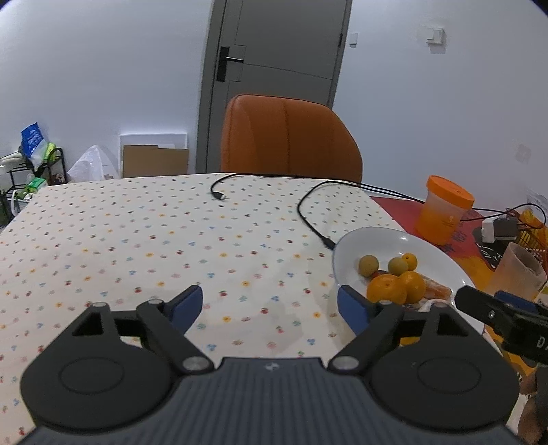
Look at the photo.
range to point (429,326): 7.3 centimeters
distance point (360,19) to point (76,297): 185.8 centimeters
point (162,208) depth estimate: 36.1 centimeters
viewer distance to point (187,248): 29.5 centimeters
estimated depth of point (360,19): 114.0 centimeters
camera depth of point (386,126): 112.7 centimeters
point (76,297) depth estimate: 19.8 centimeters
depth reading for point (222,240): 31.9 centimeters
